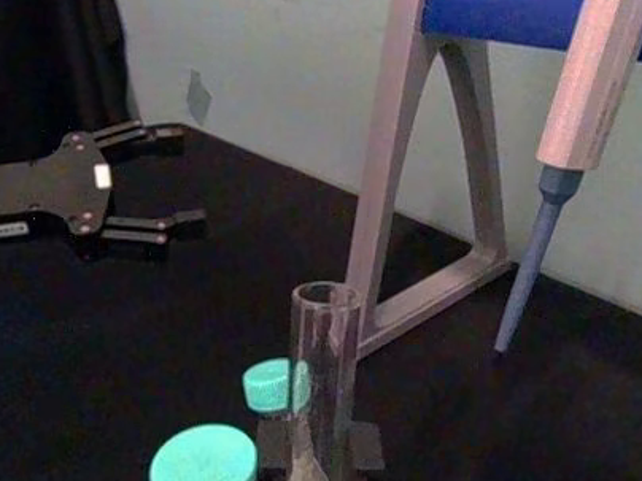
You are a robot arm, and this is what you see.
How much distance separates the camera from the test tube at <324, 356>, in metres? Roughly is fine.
0.14
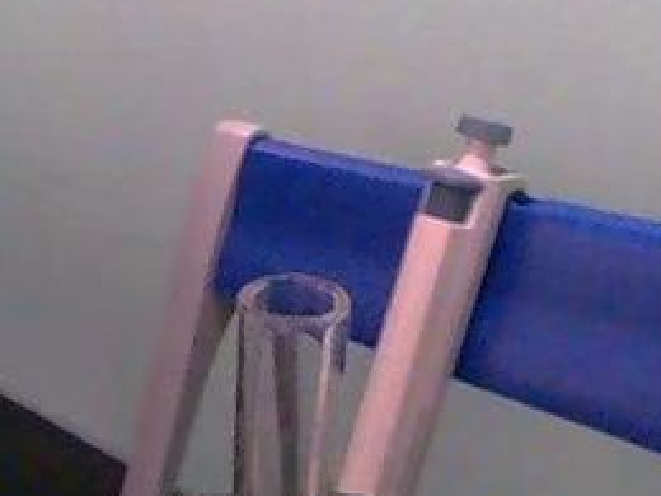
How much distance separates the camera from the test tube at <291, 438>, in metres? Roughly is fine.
0.14
